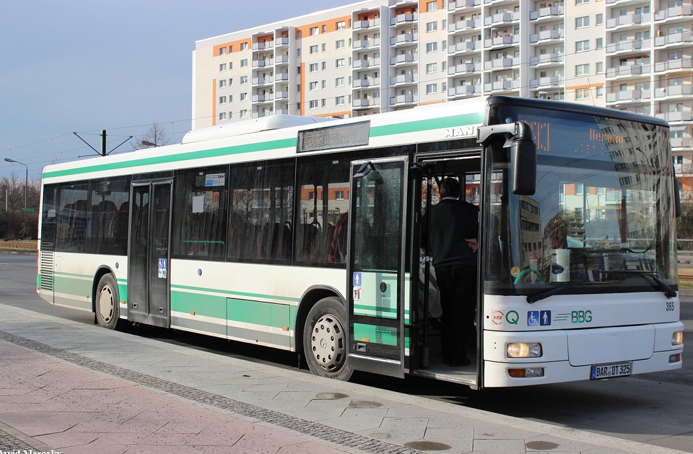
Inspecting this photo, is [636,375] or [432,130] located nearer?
[432,130]

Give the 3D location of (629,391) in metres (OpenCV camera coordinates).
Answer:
(3.37, 1.96, 9.14)

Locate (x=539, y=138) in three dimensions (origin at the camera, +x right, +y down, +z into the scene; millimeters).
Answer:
(1803, -831, 7174)

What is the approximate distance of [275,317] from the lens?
9891mm

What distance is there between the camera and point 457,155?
7564 millimetres

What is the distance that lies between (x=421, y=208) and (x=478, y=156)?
39.6 inches

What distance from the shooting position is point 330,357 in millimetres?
8965

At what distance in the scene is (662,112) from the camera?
3018 inches

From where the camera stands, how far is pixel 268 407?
23.4 feet

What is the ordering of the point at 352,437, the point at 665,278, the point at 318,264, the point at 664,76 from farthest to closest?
the point at 664,76 → the point at 318,264 → the point at 665,278 → the point at 352,437

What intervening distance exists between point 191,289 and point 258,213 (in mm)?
2038

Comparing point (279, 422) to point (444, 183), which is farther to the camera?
point (444, 183)

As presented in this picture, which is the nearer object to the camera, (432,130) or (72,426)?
(72,426)

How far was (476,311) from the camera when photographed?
7.27 meters

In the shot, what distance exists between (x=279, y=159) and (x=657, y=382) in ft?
18.3

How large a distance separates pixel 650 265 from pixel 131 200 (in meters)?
8.76

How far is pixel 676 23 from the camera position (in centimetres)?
7571

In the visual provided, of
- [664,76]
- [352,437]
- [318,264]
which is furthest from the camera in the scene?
[664,76]

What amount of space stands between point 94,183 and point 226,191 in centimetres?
465

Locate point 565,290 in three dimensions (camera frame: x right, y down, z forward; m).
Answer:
(2.01, 0.58, 7.04)

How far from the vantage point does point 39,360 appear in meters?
9.50

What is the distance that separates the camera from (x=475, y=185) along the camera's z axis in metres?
8.89

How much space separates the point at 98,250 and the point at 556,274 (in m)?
9.54
